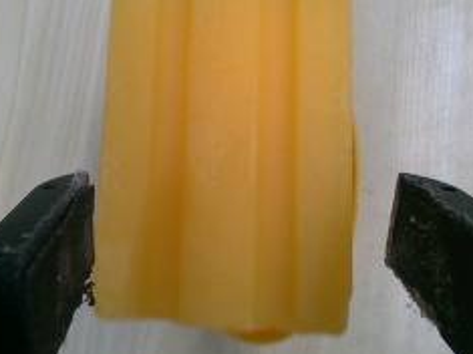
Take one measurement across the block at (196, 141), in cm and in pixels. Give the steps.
Actual span: about 7.0 cm
Endpoints: (103, 137), (357, 150)
Span in pixels = sqrt((357 - 103)^2 + (150 - 137)^2) = 254 px
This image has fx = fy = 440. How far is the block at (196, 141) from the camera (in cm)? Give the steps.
Depth = focal length * actual span / span in pixels = 440 * 7.0 / 254 = 12.1 cm
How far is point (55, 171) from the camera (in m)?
0.220
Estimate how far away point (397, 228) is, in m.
0.097
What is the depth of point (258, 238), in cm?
11.6
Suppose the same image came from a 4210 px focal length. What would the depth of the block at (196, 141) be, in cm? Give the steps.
Depth = focal length * actual span / span in pixels = 4210 * 7.0 / 254 = 116.0 cm
